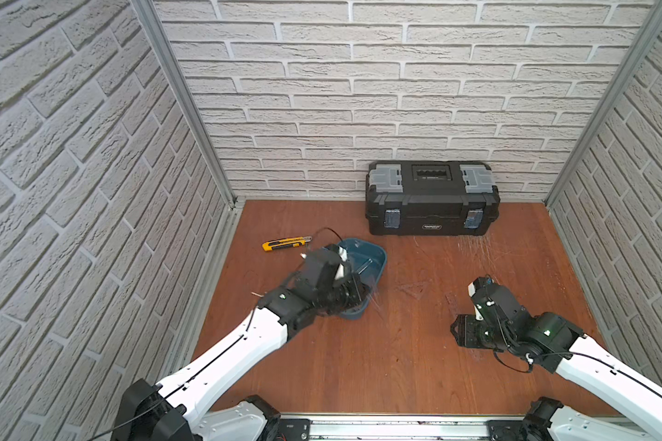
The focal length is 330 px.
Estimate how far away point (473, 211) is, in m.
1.02
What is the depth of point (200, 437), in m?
0.47
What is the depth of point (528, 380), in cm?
84.0
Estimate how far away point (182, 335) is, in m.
0.95
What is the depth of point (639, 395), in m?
0.45
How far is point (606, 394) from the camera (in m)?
0.48
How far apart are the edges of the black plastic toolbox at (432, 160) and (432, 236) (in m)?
0.25
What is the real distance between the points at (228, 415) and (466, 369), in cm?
56.5
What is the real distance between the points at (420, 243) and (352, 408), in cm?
53.8
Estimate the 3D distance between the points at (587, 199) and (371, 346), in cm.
81.7
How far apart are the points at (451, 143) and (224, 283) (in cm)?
83.7
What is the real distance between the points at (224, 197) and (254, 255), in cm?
29.9
